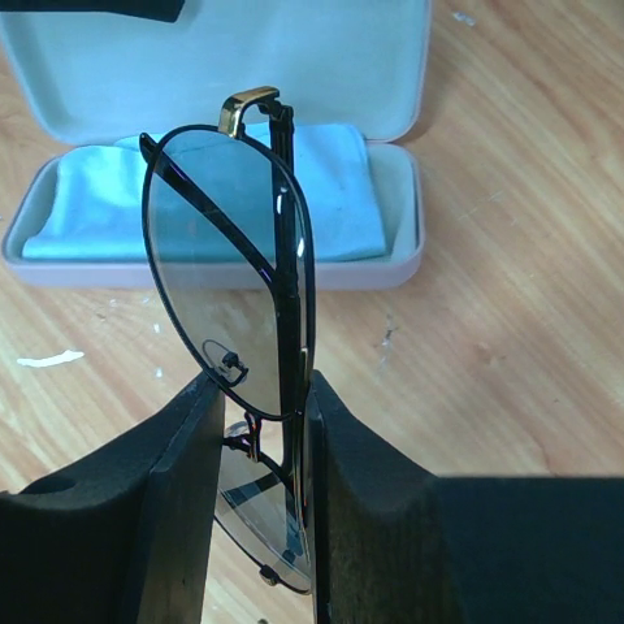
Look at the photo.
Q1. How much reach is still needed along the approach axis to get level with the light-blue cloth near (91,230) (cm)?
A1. ~9.0 centimeters

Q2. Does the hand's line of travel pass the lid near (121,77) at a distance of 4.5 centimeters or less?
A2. no

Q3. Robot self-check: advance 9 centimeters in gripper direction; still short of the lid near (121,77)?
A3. yes

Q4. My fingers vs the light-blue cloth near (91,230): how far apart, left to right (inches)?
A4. 2.9 inches to the left

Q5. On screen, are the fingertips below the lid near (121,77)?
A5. yes

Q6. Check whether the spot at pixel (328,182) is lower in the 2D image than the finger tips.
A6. no

